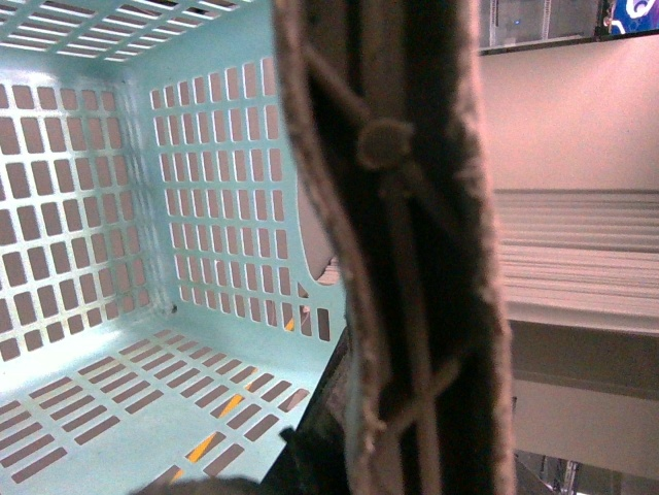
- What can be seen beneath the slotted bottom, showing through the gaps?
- A brownish floor with an orange-yellow stripe shows beneath it.
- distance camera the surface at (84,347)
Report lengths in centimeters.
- The camera's distance to the surface at (84,347) comes out to 30.2 cm.
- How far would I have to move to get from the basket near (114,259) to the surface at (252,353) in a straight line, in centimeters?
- Straight-line distance, the basket near (114,259) to the surface at (252,353): 12.9 cm.
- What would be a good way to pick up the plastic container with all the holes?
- Grip it by its rim or the handle cutout in its side and lift it steadily.
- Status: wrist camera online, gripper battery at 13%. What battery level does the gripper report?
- 13%
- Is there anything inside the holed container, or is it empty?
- It looks empty.
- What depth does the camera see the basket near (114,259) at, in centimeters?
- From where the picture was taken, the basket near (114,259) is about 31.4 cm away.
